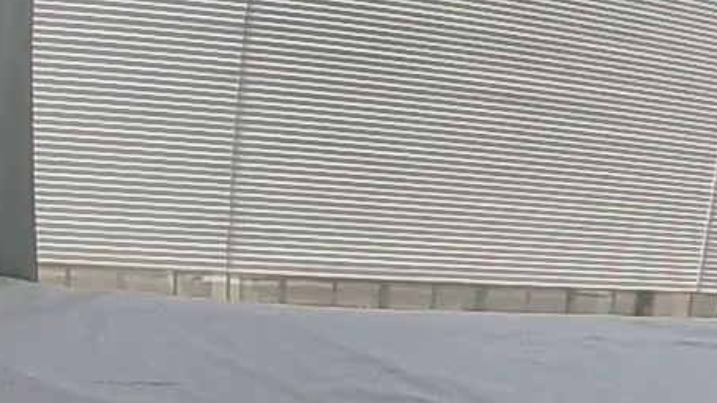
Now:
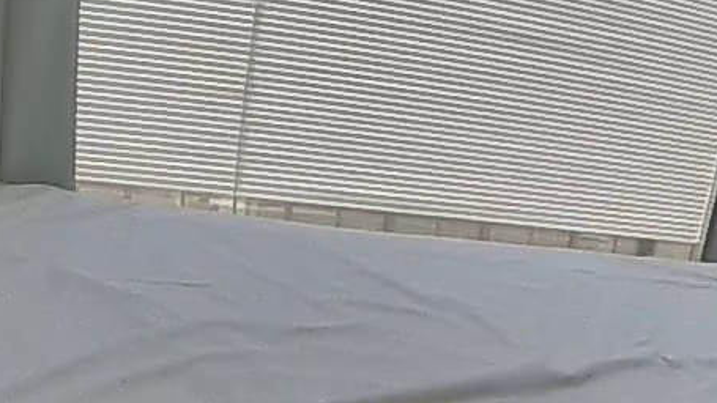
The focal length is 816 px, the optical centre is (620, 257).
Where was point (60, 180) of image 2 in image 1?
[21, 271]
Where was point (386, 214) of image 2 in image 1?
[379, 292]
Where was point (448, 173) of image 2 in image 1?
[443, 244]
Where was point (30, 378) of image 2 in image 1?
out of view
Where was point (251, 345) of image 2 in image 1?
out of view
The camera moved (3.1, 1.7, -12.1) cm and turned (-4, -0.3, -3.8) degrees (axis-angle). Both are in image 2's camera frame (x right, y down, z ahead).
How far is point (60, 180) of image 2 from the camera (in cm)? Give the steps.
Match in image 1: (21, 271)
Lens distortion: too large to triangulate
Depth ≈ 118.2 cm
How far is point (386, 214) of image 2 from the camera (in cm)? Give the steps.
Match in image 1: (379, 292)
Lens distortion: small
Corrected for the turn = (379, 292) rotated by (4, 0.3, 3.8) degrees = (384, 219)
Parallax in y = 219 - 214 = 5 px, too small to triangulate
Depth ≈ 153.4 cm
